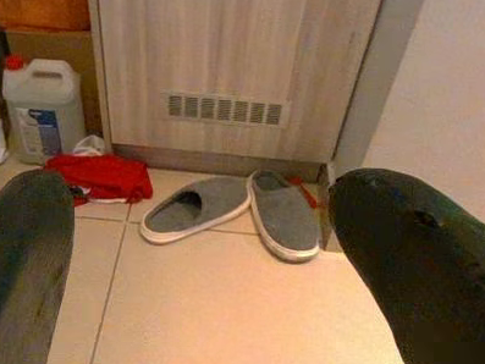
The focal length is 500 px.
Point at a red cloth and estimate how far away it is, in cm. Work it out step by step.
Location: (113, 177)
Edges: (96, 198), (100, 156)
Apparent size = √((100 - 96)² + (198 - 156)²) = 42 px
Actual size ≈ 9.4 cm
Depth = focal length × actual size / apparent size = 500 × 9.4 / 42 = 111.9 cm
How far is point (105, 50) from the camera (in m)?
0.956
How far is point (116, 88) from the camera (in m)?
1.008
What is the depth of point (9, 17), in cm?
105.4
